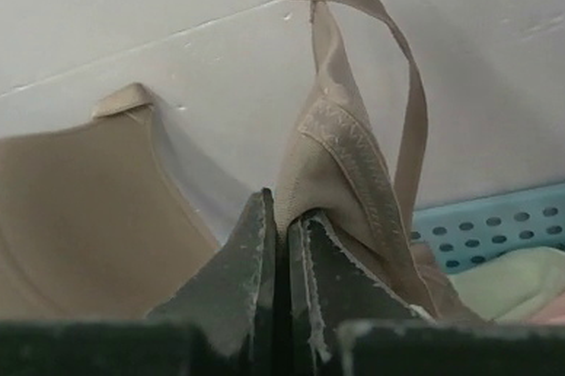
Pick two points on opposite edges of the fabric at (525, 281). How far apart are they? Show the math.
Physical span ≈ 3.5 cm
Opposite edges: (512, 250), (537, 311)
Apparent span = √((537 - 512)² + (311 - 250)²) = 66 px
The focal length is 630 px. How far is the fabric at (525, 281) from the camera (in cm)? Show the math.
Depth = focal length · physical span / apparent span = 630 · 3.5 / 66 = 33.4 cm
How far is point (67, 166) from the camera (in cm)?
26.3
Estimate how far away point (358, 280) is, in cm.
9.2
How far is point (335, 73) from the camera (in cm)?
14.6
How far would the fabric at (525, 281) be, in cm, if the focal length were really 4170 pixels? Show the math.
Depth = focal length · physical span / apparent span = 4170 · 3.5 / 66 = 221.1 cm
